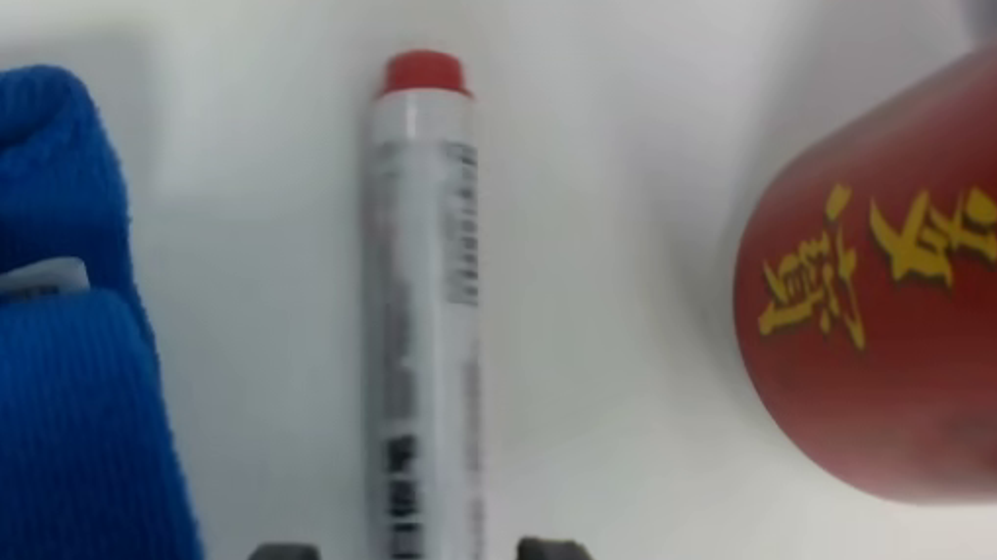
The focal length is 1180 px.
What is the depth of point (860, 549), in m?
0.20
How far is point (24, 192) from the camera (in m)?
0.14
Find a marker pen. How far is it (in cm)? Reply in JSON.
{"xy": [424, 337], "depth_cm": 17.8}
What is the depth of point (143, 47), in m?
0.18
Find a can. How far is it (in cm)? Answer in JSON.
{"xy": [894, 337], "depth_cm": 15.4}
